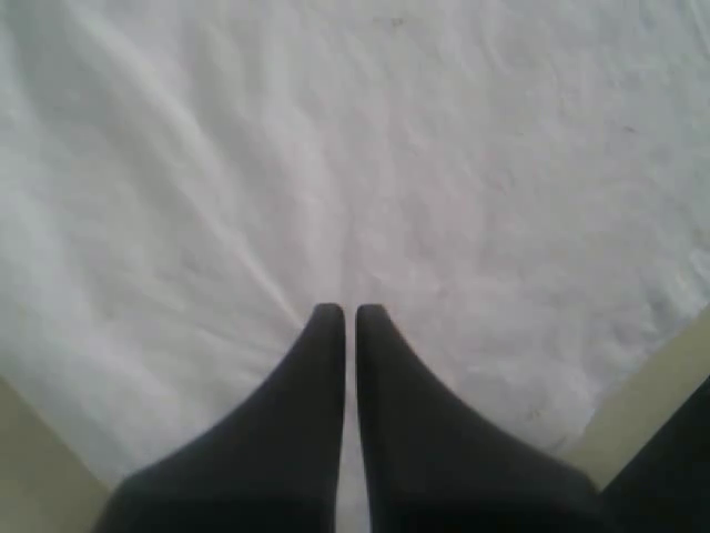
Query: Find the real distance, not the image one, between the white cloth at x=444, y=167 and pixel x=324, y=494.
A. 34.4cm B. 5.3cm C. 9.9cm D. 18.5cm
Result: D. 18.5cm
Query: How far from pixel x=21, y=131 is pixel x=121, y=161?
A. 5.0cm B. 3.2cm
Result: B. 3.2cm
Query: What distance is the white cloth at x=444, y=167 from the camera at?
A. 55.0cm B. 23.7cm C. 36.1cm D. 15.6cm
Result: B. 23.7cm
